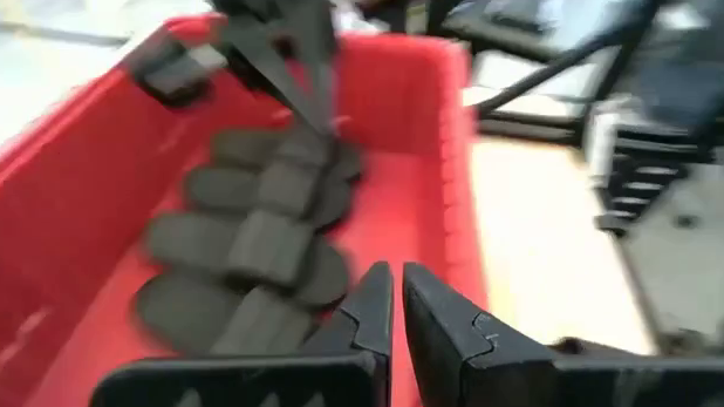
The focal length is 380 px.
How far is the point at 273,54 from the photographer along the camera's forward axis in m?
0.224

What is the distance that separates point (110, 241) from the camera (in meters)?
0.465

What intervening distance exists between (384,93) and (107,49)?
9.557ft

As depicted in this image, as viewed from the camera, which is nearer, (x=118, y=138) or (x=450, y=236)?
(x=450, y=236)

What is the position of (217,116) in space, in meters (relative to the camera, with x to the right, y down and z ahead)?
(-0.248, -0.149, 0.652)

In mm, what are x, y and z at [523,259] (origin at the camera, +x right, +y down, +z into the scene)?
(232, 81, 543)

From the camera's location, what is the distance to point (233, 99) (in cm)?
62.9

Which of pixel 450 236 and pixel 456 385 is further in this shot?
pixel 450 236

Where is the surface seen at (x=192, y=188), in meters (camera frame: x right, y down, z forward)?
(-0.248, -0.022, 0.555)

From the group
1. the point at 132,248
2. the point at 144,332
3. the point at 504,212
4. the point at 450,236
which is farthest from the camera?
the point at 504,212

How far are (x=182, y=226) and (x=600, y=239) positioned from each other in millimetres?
608

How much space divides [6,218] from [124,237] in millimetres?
155

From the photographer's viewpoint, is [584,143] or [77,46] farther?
[77,46]

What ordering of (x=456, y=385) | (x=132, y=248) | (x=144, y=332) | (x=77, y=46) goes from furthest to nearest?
1. (x=77, y=46)
2. (x=132, y=248)
3. (x=144, y=332)
4. (x=456, y=385)

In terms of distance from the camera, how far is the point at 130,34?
278.2cm

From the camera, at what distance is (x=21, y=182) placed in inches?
13.65

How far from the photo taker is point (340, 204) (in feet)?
1.824

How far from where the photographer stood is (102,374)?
395 millimetres

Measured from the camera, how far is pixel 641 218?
0.818m

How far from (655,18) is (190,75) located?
661 millimetres

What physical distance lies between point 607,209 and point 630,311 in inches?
7.67

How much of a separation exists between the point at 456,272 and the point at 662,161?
689 millimetres

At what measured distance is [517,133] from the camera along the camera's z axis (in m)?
0.744
